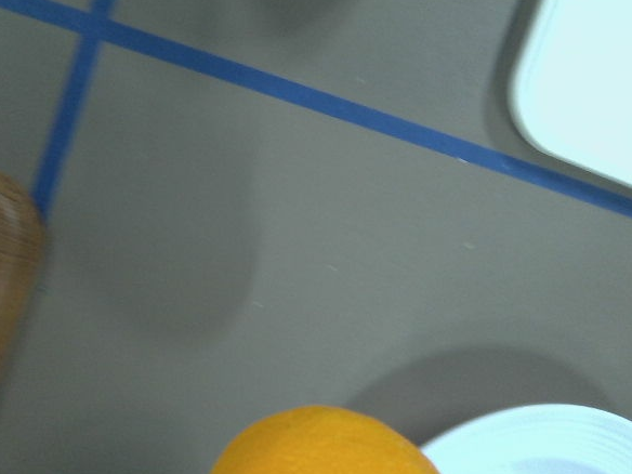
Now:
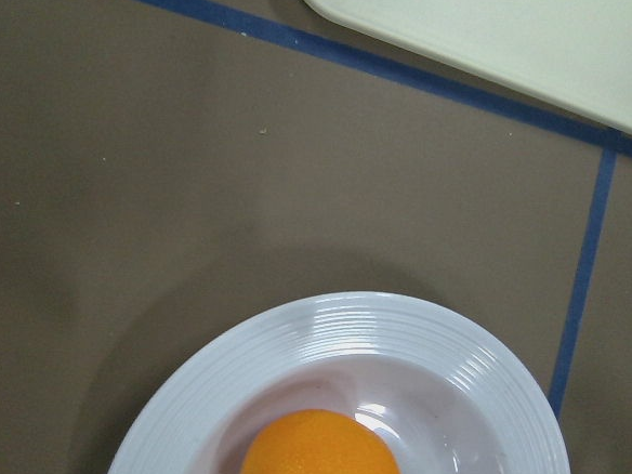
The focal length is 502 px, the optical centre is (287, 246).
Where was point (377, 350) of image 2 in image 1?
[571, 456]
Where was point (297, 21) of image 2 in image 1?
[508, 148]
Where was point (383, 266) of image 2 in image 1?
[563, 369]
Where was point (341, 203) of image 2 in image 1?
[532, 312]
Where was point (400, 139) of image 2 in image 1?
[589, 255]
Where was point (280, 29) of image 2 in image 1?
[493, 155]
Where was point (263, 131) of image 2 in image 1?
[470, 246]
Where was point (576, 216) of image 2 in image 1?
out of view
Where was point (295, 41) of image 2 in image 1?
[505, 166]
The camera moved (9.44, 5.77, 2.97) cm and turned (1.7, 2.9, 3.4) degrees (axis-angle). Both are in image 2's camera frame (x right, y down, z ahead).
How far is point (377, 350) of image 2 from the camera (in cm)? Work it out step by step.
Same point in image 1: (571, 456)
Lens distortion: small
With the camera's turn undone = (571, 456) rotated by (-1.7, -2.9, -3.4) degrees = (554, 451)
Parallax in x = 554 - 377 = 177 px
Pixels from centre = 554 - 287 = 267 px
Depth = (focal length * move right - pixels from centre * move ahead) / parallax = (502 * 9.44 - 267 * 2.97) / 177 = (4738.88 - 792.99) / 177 = 3945.89 / 177 = 22.3 cm
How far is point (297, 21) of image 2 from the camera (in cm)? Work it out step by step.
Same point in image 1: (508, 148)
Lens distortion: small
With the camera's turn undone = (508, 148) rotated by (-1.7, -2.9, -3.4) degrees = (472, 153)
Parallax in x = 472 - 297 = 175 px
Pixels from centre = 472 - 287 = 185 px
Depth = (focal length * move right - pixels from centre * move ahead) / parallax = (502 * 9.44 - 185 * 2.97) / 175 = (4738.88 - 549.45) / 175 = 4189.43 / 175 = 23.9 cm
